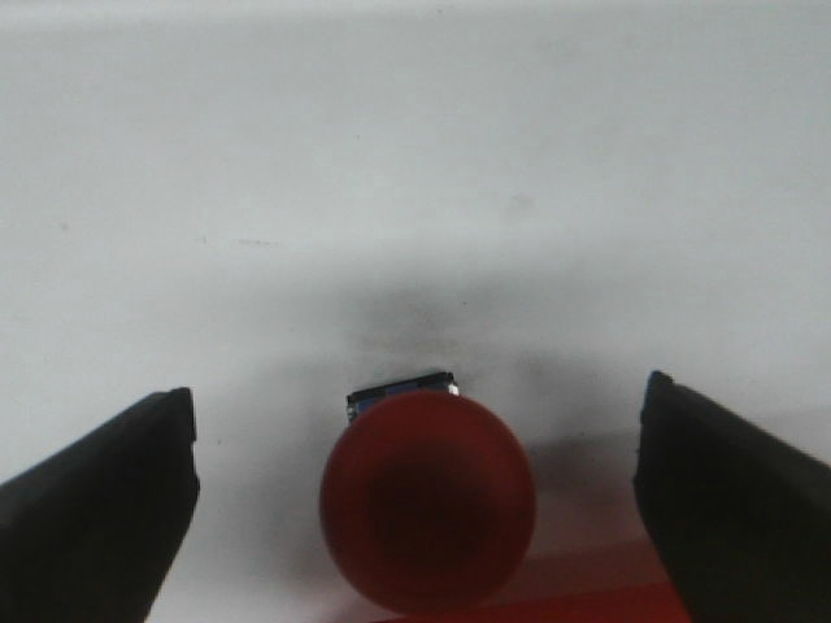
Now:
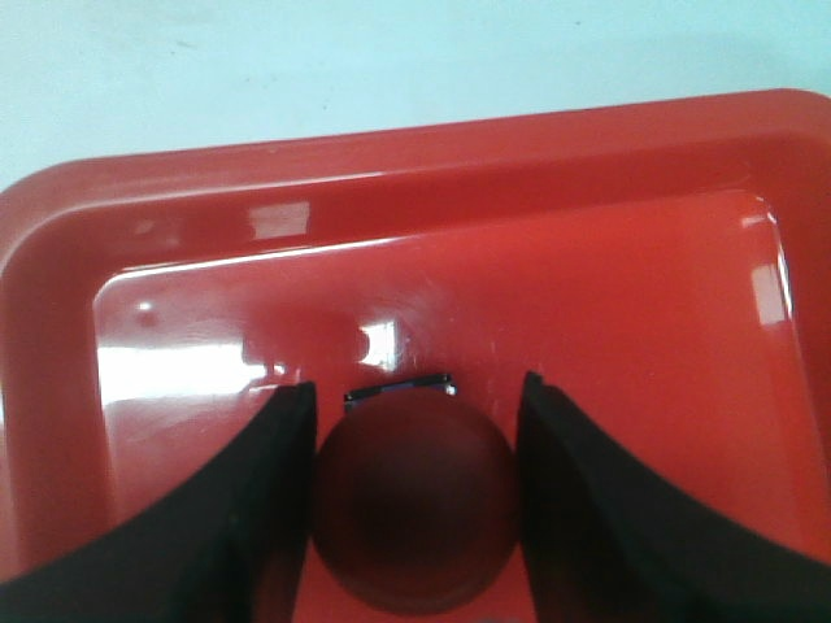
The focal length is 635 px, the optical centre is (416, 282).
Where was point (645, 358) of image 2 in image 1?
out of view
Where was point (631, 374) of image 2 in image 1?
out of view
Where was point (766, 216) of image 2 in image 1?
out of view
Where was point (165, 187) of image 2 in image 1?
out of view
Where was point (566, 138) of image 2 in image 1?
out of view
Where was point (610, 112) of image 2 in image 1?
out of view
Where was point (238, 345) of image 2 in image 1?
out of view
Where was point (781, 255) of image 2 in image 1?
out of view
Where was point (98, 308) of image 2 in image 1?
out of view
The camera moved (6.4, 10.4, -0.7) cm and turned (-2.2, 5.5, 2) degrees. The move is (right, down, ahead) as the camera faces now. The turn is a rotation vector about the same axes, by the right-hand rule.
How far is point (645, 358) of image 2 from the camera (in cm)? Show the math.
In image 1: out of view, so can't triangulate
Estimated depth: about 20.9 cm
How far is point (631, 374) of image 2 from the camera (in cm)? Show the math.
In image 1: out of view, so can't triangulate
Estimated depth: about 20.7 cm
